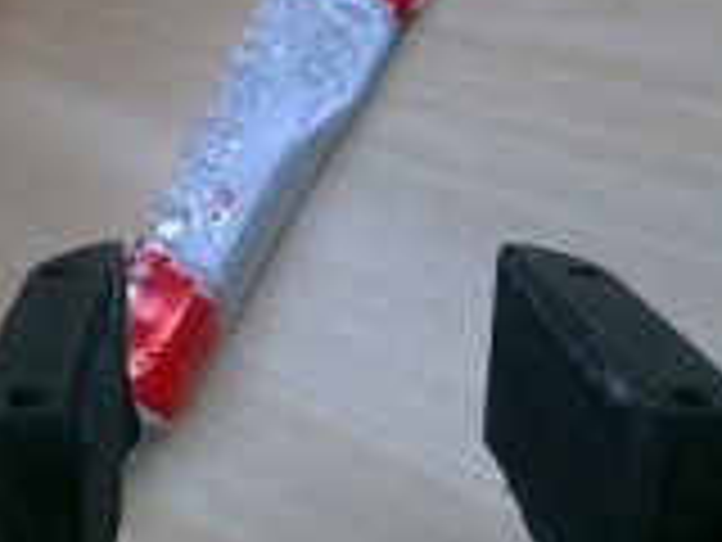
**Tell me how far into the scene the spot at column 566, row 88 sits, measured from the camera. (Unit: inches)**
8.0 inches

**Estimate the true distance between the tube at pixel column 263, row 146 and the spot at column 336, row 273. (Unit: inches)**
1.1 inches

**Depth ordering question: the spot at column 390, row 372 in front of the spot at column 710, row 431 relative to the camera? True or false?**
false

